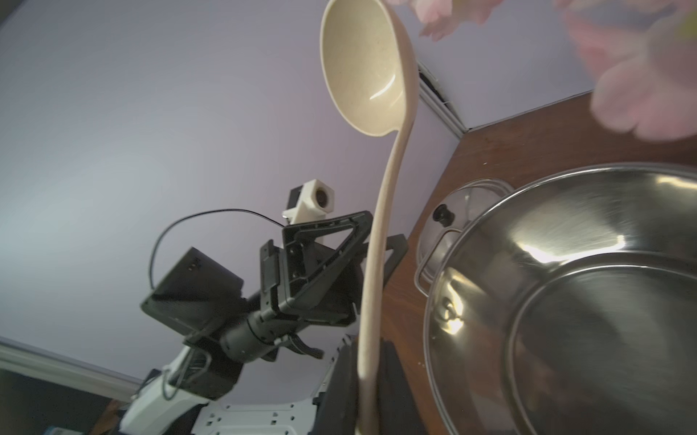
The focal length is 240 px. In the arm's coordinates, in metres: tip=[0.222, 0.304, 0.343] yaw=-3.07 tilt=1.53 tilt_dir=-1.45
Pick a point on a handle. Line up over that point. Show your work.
Handle: pixel (376, 286)
Going straight down, the gripper lands: below the image
Error right in the image ≈ 0.021 m
Error up in the image ≈ 0.013 m
Image right, in the arm's axes = (cos(yaw), sin(yaw)) = (cos(-3.07), sin(-3.07)) = (-0.997, -0.072)
Image up, in the arm's axes = (-sin(yaw), cos(yaw)) = (0.072, -0.997)
Move = error right × image right + error up × image up = 0.021 × (-0.997, -0.072) + 0.013 × (0.072, -0.997) = (-0.020, -0.014) m
Goal = tip + move = (0.222, 0.304) + (-0.020, -0.014) = (0.202, 0.290) m
Length of the move = √((-0.020)² + (-0.014)²) = 0.024 m
Lined up before moving (within 0.02 m)? 0.024 ≥ 0.02, so no
